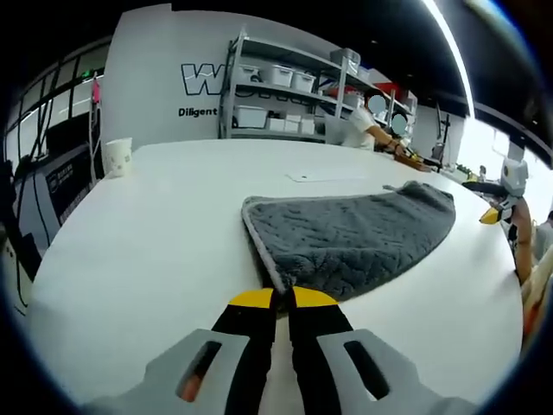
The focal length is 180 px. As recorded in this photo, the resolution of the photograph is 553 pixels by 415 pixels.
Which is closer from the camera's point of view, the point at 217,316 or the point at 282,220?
the point at 217,316

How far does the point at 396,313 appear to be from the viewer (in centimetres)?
11.5

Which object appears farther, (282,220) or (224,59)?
(224,59)

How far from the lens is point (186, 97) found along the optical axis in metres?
1.85

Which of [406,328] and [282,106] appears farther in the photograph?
[282,106]

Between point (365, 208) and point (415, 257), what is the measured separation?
0.397 ft

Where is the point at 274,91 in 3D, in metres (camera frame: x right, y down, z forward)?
(-0.078, -1.630, 2.207)

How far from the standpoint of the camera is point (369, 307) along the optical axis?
0.407ft

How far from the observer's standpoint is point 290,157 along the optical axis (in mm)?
587

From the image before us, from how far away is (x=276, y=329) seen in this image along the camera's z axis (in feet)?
0.34

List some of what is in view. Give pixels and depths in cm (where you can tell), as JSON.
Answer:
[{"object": "paper cup", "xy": [118, 156]}, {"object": "flat white sheet", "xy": [315, 177], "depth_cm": 41.6}, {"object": "grey towel", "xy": [350, 238], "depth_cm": 19.5}, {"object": "white desk", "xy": [148, 259], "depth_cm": 13.7}, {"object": "person", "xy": [371, 131], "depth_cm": 137.3}]

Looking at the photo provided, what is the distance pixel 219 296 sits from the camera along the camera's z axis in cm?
12.3

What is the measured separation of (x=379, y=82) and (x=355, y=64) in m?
1.94

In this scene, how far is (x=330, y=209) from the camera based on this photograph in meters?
0.26

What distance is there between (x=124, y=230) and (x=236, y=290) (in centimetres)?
16.2

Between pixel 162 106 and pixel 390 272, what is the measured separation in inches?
103.48

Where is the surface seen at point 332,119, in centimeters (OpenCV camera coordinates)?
(50.7, -84.8, 158.2)

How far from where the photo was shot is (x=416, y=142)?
449.4cm
